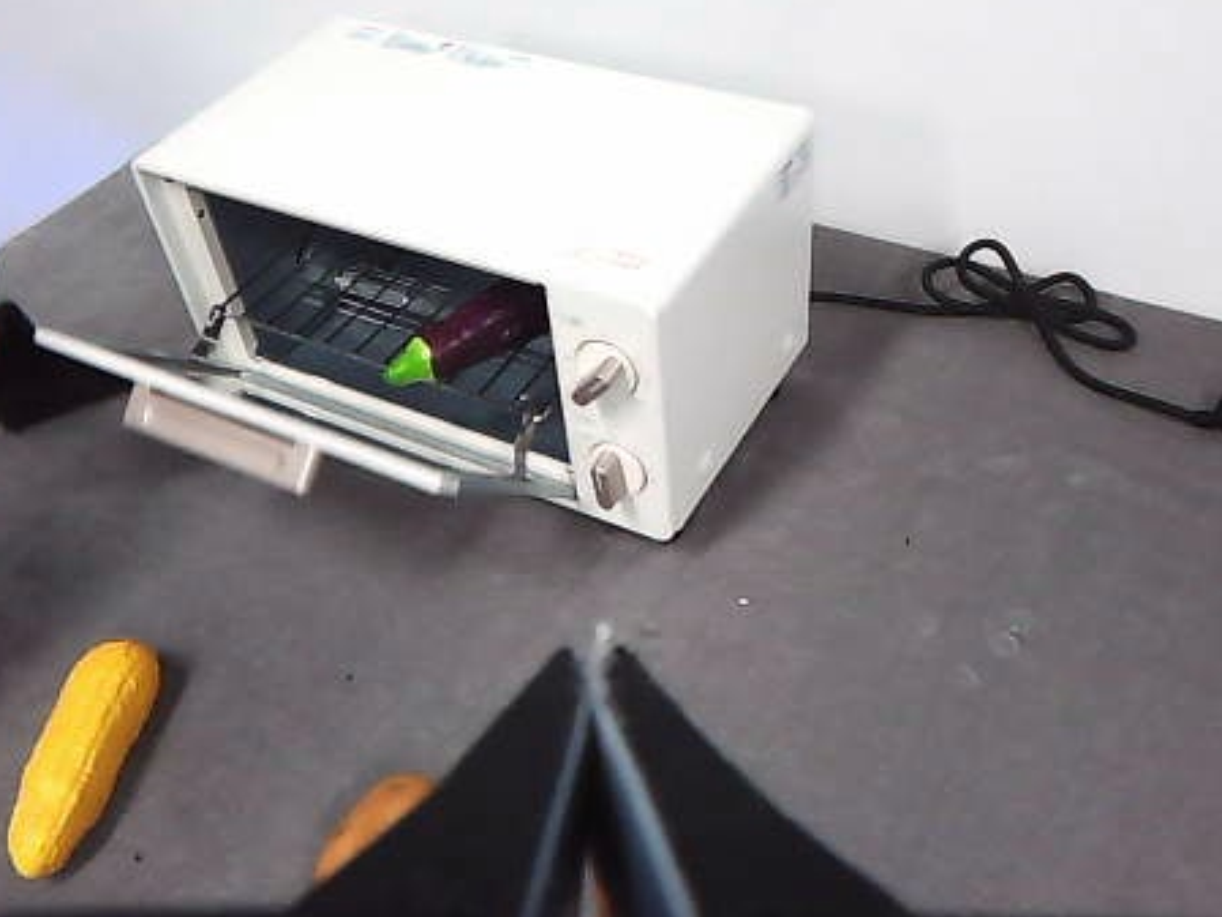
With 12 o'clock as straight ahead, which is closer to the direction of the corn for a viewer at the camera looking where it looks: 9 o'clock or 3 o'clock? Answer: 9 o'clock
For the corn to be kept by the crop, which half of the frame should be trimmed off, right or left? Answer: right
